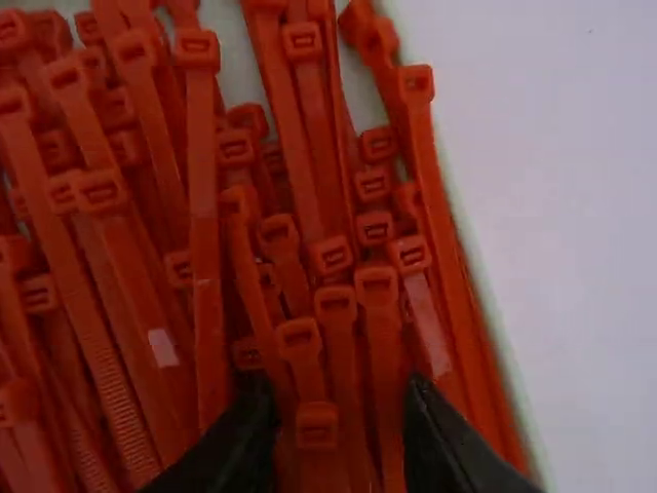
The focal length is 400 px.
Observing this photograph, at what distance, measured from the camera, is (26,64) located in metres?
0.092

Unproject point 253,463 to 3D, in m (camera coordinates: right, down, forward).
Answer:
(-0.015, 0.039, 0.072)

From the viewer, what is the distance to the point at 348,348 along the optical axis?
3.54 inches

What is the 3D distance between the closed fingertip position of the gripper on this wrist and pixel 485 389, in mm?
36

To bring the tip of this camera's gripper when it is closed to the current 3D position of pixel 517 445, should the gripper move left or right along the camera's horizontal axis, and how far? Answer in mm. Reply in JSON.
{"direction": "right", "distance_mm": 44}

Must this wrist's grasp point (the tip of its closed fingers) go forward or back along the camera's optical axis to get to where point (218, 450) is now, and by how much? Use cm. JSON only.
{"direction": "back", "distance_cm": 3.4}

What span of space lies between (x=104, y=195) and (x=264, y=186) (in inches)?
1.33

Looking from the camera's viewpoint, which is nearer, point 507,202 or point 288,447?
point 288,447

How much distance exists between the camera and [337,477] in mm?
88

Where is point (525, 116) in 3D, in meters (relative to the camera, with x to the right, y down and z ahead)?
(0.053, -0.038, 0.113)

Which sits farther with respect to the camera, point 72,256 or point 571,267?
point 571,267

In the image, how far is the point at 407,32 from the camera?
0.366ft

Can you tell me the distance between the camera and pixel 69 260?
0.282 feet

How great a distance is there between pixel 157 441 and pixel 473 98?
11.7 cm

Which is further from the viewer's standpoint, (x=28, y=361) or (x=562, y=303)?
(x=562, y=303)

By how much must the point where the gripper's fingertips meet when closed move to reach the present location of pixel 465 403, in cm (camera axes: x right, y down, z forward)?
(3.0, 0.2, 0.2)

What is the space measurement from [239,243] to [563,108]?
0.097m

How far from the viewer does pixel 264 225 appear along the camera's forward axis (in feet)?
0.299

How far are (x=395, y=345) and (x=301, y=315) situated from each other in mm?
23

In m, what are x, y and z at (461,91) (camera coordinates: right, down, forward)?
(0.035, -0.044, 0.112)

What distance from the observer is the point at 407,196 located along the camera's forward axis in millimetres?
94

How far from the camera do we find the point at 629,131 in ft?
0.374

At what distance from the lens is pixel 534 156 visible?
0.113 metres

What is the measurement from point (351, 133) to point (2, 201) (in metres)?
0.084

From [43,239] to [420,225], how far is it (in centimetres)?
8.4
